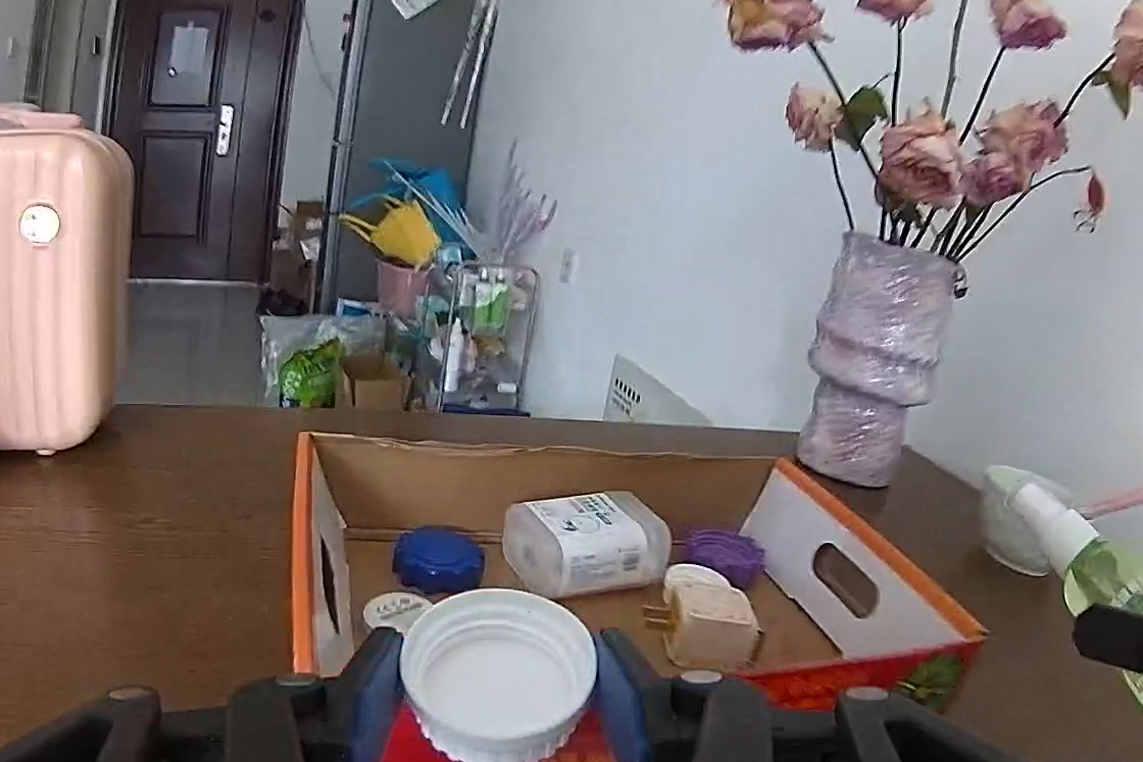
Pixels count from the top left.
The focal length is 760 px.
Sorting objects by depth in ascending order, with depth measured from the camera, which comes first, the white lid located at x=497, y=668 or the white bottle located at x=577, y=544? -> The white lid.
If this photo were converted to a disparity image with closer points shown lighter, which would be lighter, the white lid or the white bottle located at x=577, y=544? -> The white lid.
